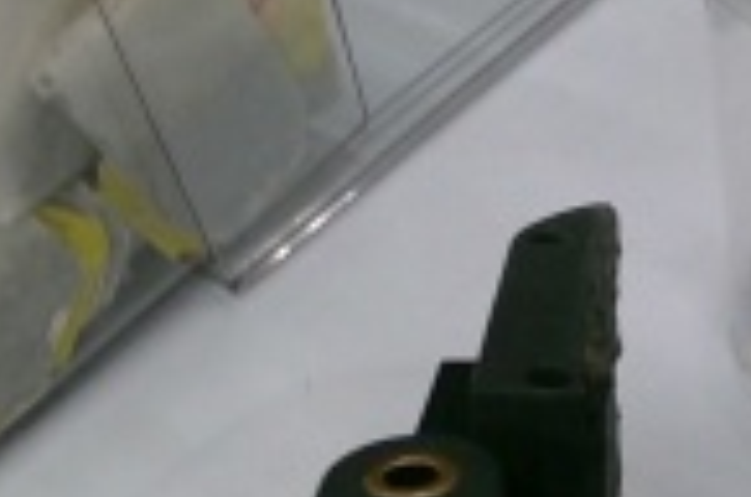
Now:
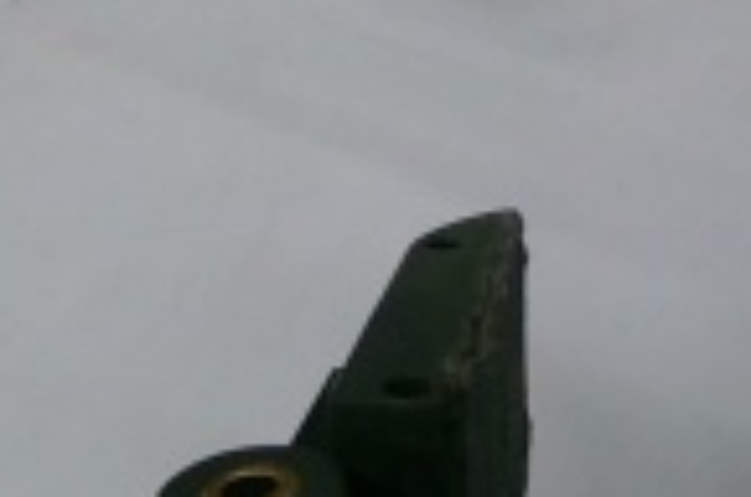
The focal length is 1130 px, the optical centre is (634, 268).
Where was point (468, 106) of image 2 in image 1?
out of view
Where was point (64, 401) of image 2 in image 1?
out of view
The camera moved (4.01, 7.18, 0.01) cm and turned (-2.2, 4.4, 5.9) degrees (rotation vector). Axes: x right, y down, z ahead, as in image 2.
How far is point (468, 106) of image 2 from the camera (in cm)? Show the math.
Same point in image 1: out of view, so can't triangulate
Depth by eye ≈ 18.8 cm
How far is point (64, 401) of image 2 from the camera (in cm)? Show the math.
Same point in image 1: out of view, so can't triangulate
Depth by eye ≈ 15.5 cm
